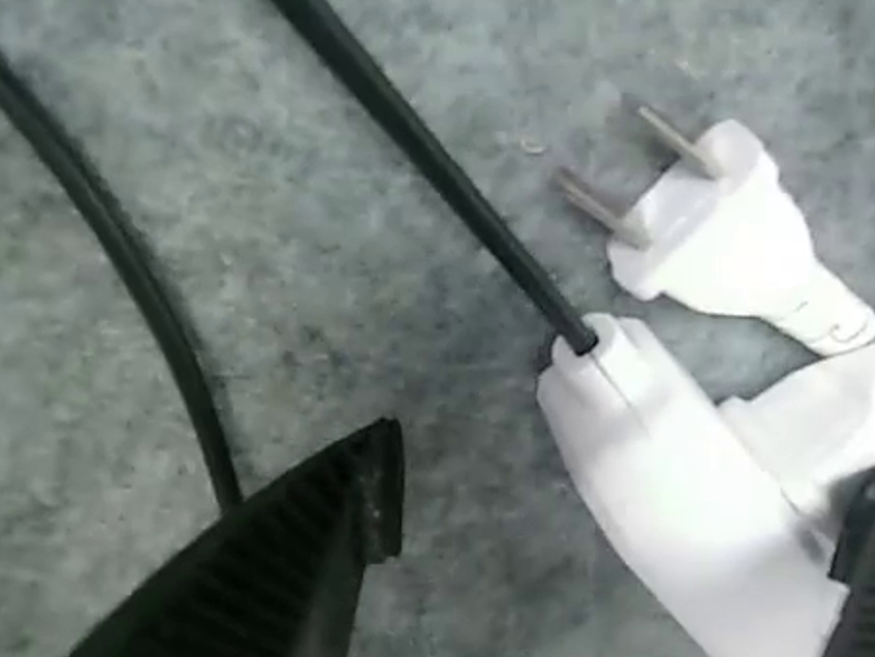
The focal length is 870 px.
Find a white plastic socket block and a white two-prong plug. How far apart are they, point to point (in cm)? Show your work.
White plastic socket block: at (704, 526), depth: about 12.3 cm
White two-prong plug: at (717, 238), depth: about 11.2 cm
Offset in the image plane: about 4.0 cm
Depth offset = 12.3 - 11.2 = 1.1 cm
Straight-line distance = sqrt(offset in the image plane^2 + depth offset^2) = sqrt(4.0^2 + 1.1^2) = 4.1 cm
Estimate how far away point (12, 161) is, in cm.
10.4
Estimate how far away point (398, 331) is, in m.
0.121
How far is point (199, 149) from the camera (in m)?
0.107
